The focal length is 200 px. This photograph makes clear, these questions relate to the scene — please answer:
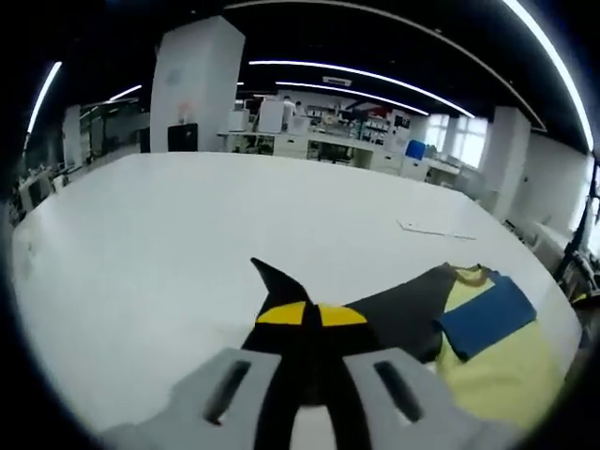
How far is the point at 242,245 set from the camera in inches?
13.44

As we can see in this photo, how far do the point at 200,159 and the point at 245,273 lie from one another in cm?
84.7

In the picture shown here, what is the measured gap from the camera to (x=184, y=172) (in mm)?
686

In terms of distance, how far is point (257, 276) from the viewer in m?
0.282

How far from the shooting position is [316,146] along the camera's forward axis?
3156mm

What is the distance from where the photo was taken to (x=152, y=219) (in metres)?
0.365

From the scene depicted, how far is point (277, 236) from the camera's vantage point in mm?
379

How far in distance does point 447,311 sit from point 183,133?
2614 mm

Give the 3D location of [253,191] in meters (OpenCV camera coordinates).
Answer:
(-0.164, -0.093, 0.567)

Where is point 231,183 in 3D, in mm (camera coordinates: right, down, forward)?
(-257, -132, 613)

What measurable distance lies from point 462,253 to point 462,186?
8.142ft

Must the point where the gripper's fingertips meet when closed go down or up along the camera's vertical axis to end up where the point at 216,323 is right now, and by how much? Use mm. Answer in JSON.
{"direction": "down", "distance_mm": 71}

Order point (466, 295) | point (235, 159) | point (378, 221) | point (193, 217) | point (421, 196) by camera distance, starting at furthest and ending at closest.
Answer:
point (235, 159)
point (421, 196)
point (378, 221)
point (193, 217)
point (466, 295)

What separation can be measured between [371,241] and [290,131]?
83.86 inches

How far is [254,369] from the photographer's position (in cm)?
5.2

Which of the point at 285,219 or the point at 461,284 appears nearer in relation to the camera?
the point at 461,284

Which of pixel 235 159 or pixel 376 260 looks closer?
pixel 376 260

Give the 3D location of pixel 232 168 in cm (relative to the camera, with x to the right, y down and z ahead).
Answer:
(-31.8, -23.0, 76.6)

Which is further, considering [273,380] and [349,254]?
[349,254]

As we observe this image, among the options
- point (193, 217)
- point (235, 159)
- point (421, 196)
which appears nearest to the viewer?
point (193, 217)

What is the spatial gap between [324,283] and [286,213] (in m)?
0.228

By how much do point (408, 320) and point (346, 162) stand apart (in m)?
3.222

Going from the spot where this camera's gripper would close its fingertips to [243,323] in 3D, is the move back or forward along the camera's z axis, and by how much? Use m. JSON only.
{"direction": "forward", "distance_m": 0.082}

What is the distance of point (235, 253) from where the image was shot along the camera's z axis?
1.044 ft

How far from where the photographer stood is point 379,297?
263mm

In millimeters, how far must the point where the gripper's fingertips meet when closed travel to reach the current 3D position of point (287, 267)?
187

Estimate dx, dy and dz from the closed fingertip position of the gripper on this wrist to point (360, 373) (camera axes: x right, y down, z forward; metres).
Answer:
(0.019, -0.001, -0.075)
